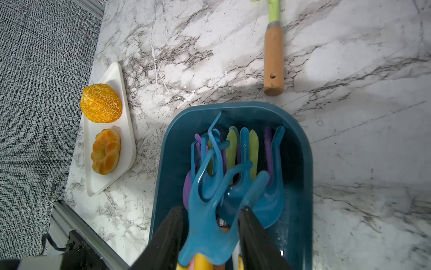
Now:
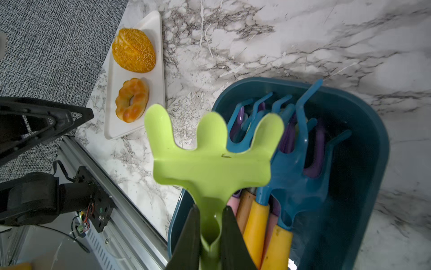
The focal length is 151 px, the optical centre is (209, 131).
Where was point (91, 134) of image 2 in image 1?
[77, 195]
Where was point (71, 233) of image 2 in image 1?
out of view
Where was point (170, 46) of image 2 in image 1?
[132, 90]
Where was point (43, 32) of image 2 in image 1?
[17, 109]
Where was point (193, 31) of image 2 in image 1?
[149, 71]
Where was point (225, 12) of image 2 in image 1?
[171, 48]
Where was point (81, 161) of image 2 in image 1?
[71, 225]
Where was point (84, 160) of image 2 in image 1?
[73, 223]
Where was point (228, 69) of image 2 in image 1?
[183, 98]
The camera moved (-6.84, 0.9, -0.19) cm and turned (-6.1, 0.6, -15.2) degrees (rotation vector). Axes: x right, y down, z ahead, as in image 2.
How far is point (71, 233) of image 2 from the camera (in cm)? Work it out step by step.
Match in image 1: out of view, so can't triangulate
Depth by eye ≈ 41.1 cm
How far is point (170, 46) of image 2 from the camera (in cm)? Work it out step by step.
Match in image 1: (132, 90)
Lens distortion: small, but non-square pixels can throw off triangulation
Depth by eye ≈ 37.9 cm
